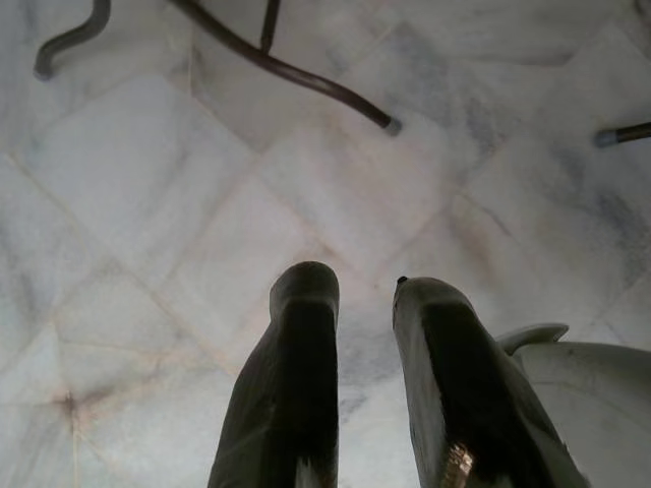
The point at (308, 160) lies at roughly six hundred sixty millimetres from the camera.
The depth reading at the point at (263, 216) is six hundred fifty-eight millimetres.
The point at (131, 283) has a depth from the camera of six hundred sixty-seven millimetres.
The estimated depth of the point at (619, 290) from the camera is six hundred three millimetres.
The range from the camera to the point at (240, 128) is six hundred seventy-eight millimetres.
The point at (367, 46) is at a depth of six hundred seventy-four millimetres.
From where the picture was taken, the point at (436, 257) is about six hundred twenty-seven millimetres away.
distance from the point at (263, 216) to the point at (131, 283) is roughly two hundred forty-one millimetres
